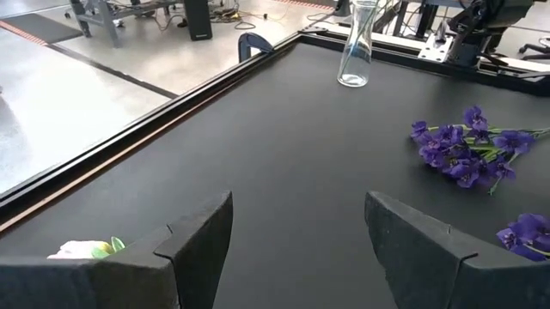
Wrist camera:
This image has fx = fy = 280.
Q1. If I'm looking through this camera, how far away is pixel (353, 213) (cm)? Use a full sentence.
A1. Relative to the camera, pixel (353, 213) sits at a depth of 30.5cm.

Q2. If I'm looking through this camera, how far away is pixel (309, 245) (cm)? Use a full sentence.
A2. Relative to the camera, pixel (309, 245) sits at a depth of 27.5cm.

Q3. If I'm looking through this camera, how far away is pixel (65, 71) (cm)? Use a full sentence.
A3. Relative to the camera, pixel (65, 71) sits at a depth of 262.6cm.

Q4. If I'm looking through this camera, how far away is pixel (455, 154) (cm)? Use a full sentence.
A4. Relative to the camera, pixel (455, 154) sits at a depth of 34.3cm.

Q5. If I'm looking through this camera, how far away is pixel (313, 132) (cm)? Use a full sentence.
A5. Relative to the camera, pixel (313, 132) sits at a depth of 41.9cm.

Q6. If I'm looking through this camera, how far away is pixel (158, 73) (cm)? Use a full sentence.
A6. Relative to the camera, pixel (158, 73) sits at a depth of 258.4cm.

